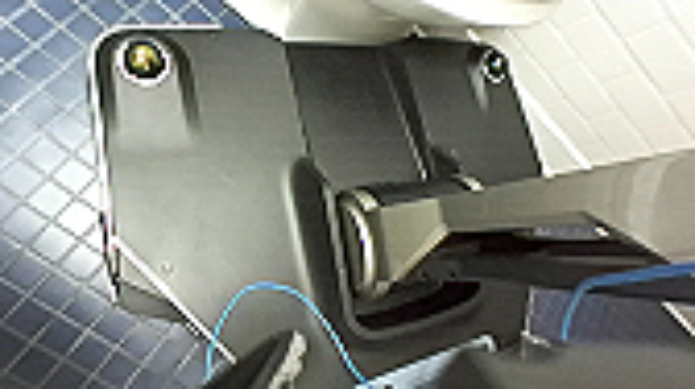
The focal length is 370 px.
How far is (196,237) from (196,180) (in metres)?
0.06

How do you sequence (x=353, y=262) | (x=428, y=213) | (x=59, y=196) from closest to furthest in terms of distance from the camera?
(x=428, y=213), (x=353, y=262), (x=59, y=196)

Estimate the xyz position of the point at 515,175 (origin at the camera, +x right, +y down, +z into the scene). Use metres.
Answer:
(0.280, -0.047, 0.600)

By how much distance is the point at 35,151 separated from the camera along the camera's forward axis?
23.82 inches

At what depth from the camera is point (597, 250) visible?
0.25 metres

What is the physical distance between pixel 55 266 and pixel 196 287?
1.241ft

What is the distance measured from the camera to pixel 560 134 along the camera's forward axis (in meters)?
0.99

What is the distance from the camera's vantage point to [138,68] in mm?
408

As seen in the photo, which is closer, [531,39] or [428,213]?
[428,213]

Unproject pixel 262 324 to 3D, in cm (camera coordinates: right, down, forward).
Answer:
(-8.6, 12.9, 39.9)

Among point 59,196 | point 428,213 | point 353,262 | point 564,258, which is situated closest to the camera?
point 564,258

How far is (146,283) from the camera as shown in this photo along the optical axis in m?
0.38

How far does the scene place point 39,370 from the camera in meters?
0.57

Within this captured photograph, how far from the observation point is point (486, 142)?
1.944 feet

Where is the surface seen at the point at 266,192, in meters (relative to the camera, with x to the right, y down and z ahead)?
(-0.088, -0.014, 0.434)

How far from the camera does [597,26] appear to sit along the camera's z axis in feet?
2.40

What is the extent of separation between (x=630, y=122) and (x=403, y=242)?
825 millimetres

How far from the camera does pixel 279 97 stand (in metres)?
0.47

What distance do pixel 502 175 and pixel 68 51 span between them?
2.519 feet

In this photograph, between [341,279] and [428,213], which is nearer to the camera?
[428,213]

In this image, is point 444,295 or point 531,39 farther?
point 531,39

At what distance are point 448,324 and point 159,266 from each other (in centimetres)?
35.6

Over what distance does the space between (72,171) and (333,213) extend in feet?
1.63
